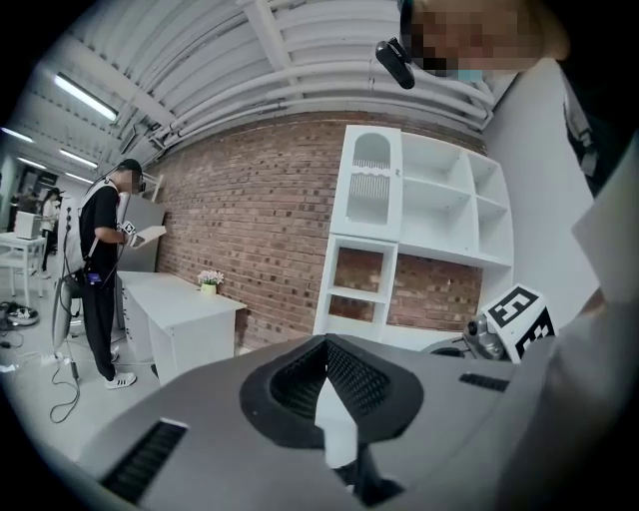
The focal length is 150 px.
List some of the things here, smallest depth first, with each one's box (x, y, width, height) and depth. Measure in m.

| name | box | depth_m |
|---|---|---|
| white shelf cabinet | [315, 126, 198, 215] | 0.589 |
| flower pot | [201, 283, 16, 12] | 0.977 |

